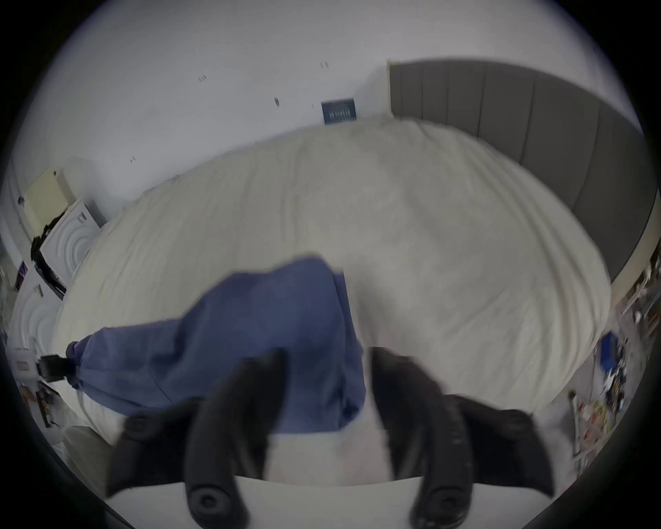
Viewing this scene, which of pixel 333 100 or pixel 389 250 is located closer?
pixel 389 250

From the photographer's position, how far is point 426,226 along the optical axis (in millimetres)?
250

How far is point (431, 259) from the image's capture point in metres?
0.218

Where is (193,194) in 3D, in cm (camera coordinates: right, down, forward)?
(-41.8, -21.5, 47.6)

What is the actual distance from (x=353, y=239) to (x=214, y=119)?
3.533 ft

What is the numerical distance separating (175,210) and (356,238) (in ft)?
1.719

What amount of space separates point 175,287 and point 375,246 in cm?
30.8

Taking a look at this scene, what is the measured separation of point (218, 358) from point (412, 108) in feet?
3.178

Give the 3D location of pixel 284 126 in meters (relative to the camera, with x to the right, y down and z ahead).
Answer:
(-0.246, -0.736, 0.850)

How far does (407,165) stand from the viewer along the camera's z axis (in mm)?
354

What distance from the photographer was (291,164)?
0.446 meters

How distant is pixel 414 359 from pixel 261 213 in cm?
31.6

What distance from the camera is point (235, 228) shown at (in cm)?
31.0

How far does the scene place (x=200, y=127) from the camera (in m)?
0.722

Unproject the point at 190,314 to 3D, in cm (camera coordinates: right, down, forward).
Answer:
(-16.3, 5.7, 18.6)

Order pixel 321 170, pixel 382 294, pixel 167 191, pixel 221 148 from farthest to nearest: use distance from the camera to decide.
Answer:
1. pixel 221 148
2. pixel 167 191
3. pixel 321 170
4. pixel 382 294

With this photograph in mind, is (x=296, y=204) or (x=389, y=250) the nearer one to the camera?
(x=389, y=250)

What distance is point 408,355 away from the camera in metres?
0.160

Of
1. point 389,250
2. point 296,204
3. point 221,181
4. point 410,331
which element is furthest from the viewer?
point 221,181

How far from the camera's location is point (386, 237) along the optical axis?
9.83 inches

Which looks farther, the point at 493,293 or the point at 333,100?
the point at 333,100

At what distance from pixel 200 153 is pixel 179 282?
3.279 ft

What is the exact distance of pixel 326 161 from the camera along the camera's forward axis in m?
0.418
